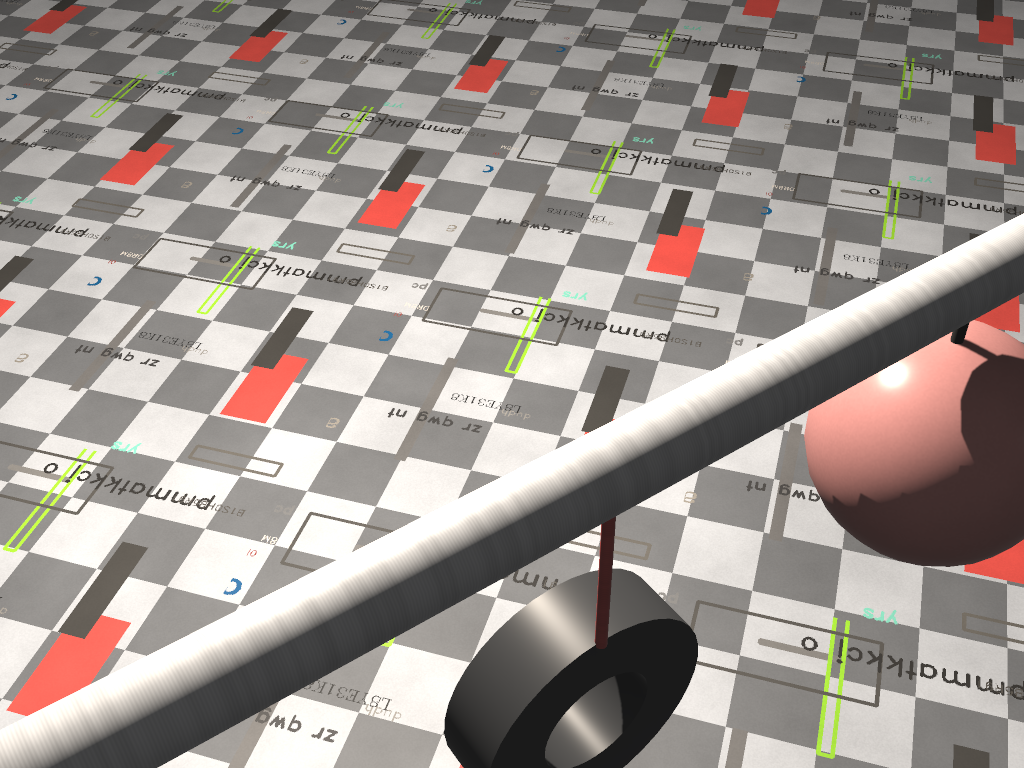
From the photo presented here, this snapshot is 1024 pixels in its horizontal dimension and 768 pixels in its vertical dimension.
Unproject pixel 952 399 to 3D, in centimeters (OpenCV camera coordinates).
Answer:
(10.6, 0.4, 28.5)

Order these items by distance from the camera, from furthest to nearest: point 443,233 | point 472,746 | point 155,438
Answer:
point 443,233 → point 155,438 → point 472,746

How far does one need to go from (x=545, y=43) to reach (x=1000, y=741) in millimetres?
616

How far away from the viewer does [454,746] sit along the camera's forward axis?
29.0cm

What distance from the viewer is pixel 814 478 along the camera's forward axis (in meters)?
0.317

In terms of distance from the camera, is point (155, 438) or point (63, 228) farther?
point (63, 228)

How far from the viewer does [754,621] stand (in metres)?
0.491

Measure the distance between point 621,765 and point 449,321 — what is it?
0.358 m

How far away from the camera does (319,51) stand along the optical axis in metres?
0.890

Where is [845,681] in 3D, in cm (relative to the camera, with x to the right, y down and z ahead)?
(13.1, 11.7, 46.8)

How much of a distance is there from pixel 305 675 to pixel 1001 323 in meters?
0.534

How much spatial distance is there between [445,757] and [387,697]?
3.6 centimetres

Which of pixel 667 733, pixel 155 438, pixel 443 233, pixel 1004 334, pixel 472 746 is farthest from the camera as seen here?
pixel 443 233

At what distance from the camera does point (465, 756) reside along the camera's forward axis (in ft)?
0.936

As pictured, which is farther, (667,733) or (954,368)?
(667,733)

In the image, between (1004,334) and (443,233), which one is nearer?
(1004,334)

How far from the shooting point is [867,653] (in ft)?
1.569

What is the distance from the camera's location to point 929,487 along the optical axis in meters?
0.287

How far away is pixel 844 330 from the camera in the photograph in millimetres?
255

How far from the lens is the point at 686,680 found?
31.2 centimetres

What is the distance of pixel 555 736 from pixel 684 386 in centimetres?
11.5

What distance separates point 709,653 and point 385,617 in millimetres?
300

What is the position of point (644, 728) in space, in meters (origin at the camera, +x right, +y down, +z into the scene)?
(0.035, 0.091, 0.313)
